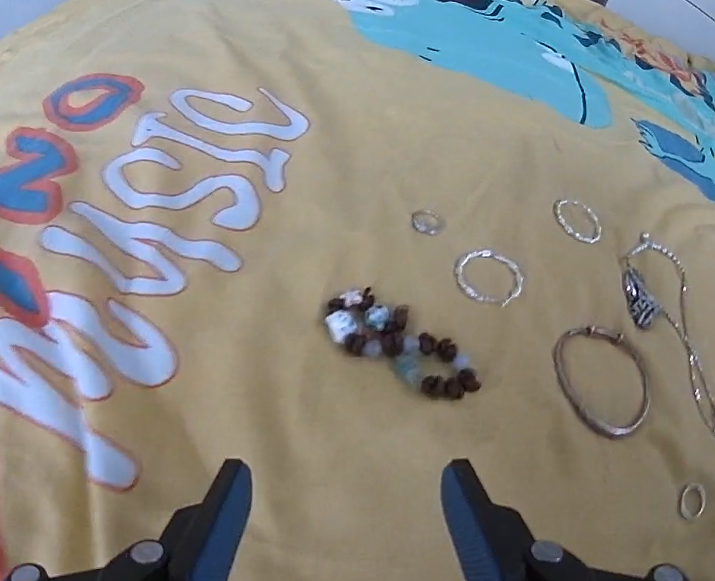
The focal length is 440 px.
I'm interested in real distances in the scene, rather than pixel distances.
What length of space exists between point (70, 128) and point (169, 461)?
0.892 ft

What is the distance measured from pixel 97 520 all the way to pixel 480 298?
0.694 feet

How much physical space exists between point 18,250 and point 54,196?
0.045 meters

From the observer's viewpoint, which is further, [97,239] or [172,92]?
[172,92]

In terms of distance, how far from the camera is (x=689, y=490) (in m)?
0.181

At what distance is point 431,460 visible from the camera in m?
0.172

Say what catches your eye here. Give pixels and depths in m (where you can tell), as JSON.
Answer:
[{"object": "twisted silver hoop", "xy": [489, 277]}, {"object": "printed lettering", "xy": [167, 199], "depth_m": 0.230}, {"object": "beaded bracelet", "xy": [398, 344]}, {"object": "tiny ring", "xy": [427, 222]}]

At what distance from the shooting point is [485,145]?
1.027 feet

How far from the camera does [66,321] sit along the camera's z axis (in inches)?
6.66

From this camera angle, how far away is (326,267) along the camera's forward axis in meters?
0.224

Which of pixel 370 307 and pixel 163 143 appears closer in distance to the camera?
pixel 370 307

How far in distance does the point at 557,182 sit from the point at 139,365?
0.306 meters

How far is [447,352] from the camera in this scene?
198 millimetres

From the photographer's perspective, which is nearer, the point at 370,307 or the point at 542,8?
the point at 370,307

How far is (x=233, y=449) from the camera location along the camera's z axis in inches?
6.28

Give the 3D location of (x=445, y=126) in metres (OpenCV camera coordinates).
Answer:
(0.068, -0.130, 0.319)

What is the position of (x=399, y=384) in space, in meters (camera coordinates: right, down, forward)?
(0.019, 0.042, 0.192)

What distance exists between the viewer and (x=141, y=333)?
177 millimetres
